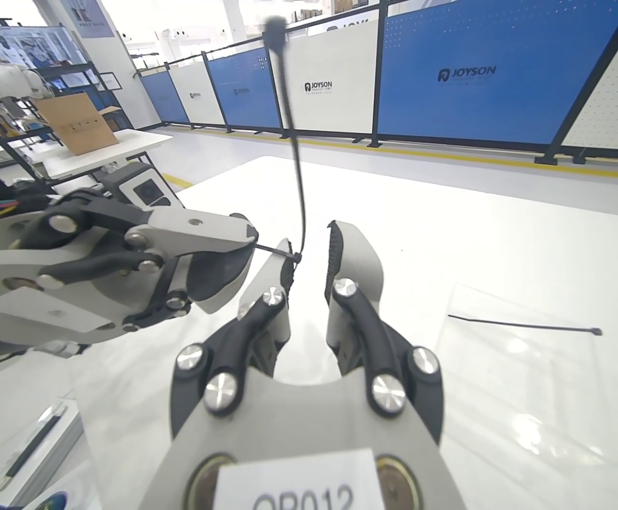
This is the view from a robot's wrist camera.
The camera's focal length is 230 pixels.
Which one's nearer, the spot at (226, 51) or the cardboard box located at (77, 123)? The cardboard box located at (77, 123) is closest.
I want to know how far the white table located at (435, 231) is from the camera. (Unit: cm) Around 33.4cm.
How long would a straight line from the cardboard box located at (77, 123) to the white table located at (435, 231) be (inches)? My estimate is 65.4in.
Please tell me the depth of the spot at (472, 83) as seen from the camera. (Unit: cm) The spot at (472, 83) sits about 162.2cm away.
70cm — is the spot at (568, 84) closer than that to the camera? No.
